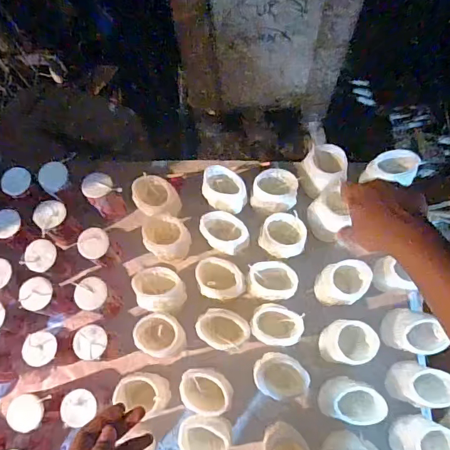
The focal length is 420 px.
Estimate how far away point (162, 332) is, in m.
0.64
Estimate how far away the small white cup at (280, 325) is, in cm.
68.1
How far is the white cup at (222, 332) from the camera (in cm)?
67.6
